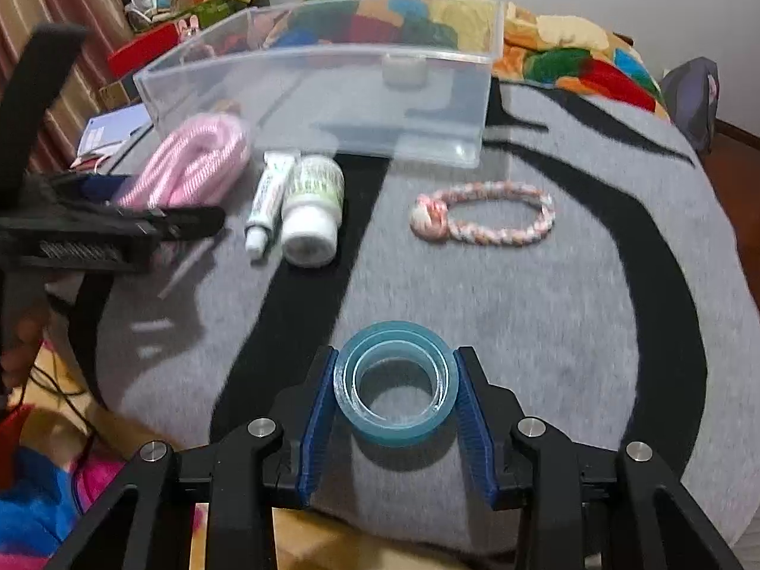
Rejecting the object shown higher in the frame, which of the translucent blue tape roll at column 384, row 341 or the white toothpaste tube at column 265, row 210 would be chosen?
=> the translucent blue tape roll
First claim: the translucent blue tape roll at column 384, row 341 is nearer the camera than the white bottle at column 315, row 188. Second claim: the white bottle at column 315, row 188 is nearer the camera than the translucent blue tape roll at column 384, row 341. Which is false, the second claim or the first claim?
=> the second claim
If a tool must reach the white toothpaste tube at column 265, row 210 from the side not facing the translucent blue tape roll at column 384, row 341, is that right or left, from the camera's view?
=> left
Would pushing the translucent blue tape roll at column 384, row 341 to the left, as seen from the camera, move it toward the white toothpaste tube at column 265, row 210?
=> yes
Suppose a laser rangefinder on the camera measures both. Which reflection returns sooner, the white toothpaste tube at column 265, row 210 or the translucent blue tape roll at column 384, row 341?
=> the translucent blue tape roll
